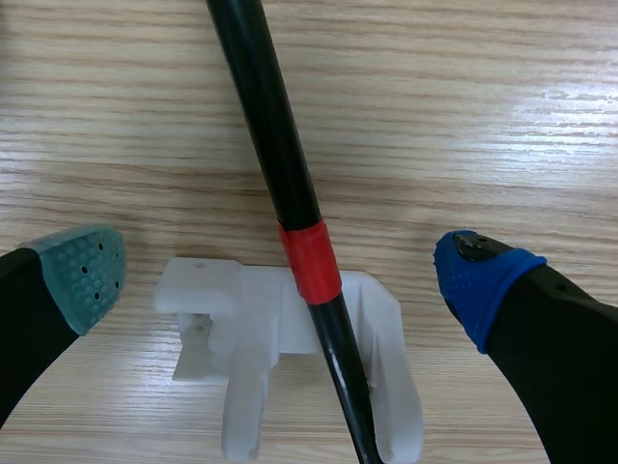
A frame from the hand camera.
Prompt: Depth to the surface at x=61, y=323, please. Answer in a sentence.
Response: The depth is 9.0 cm.

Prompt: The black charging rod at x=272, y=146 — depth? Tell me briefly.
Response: Maybe 9.7 cm.

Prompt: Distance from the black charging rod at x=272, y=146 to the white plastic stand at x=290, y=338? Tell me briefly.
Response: Approximately 7.3 cm.

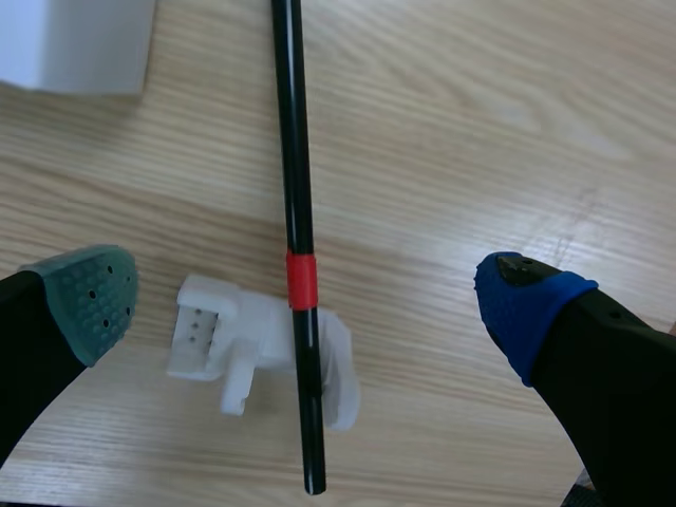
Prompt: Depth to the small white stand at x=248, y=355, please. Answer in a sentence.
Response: The depth is 18.4 cm.

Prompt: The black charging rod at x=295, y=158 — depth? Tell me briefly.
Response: Maybe 17.5 cm.

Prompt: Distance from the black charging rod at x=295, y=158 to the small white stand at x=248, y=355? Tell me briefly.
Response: Approximately 8.8 cm.

